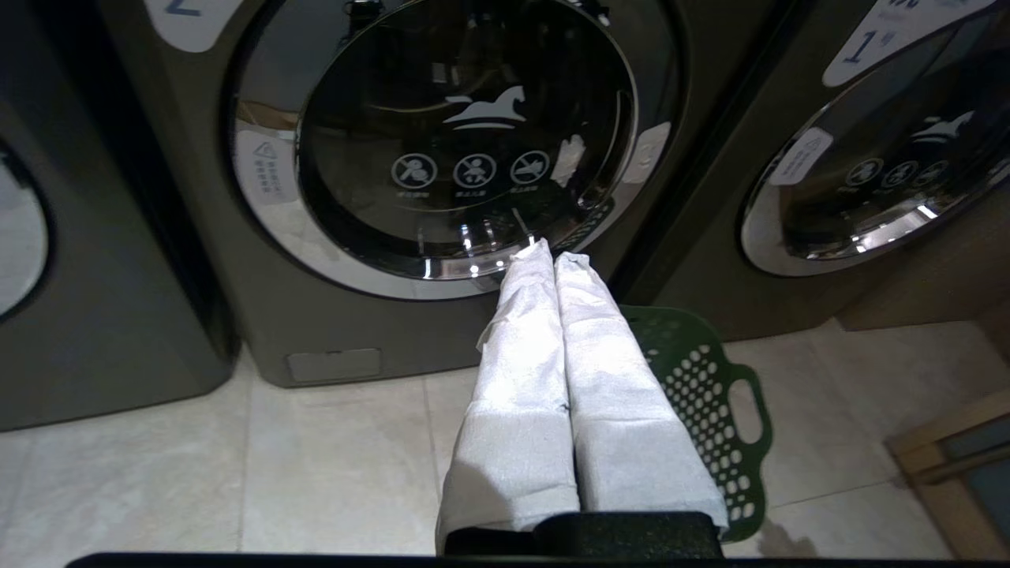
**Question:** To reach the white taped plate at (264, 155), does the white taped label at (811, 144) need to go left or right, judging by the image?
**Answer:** Left

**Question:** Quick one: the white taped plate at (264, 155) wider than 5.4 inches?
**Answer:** No

